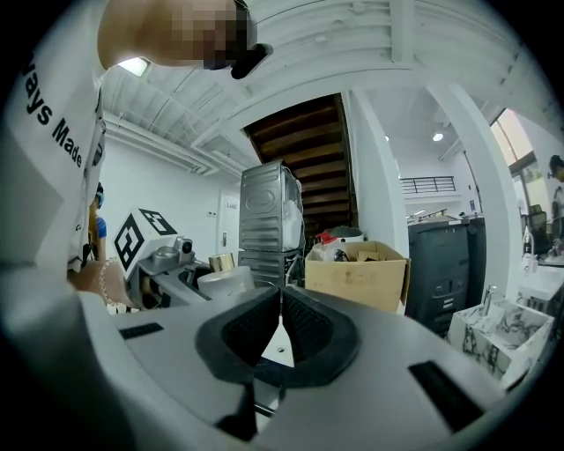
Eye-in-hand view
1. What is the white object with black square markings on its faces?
It is a cube with fiducial-style markers on its faces.
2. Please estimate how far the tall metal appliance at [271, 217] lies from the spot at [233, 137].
1348 millimetres or so.
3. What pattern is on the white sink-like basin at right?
Dark marble-like veining
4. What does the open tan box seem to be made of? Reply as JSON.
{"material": "cardboard"}
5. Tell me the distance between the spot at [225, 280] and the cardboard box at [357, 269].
633 millimetres or so.
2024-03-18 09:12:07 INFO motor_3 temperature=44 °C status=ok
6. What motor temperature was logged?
The logged motor temperature was 44 °C.
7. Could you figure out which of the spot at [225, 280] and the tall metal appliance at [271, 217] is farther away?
I'd go with the tall metal appliance.
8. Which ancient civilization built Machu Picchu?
Machu Picchu was built by the Inca civilization.
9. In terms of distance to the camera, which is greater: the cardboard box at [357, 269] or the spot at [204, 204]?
I'd go with the spot at [204, 204].
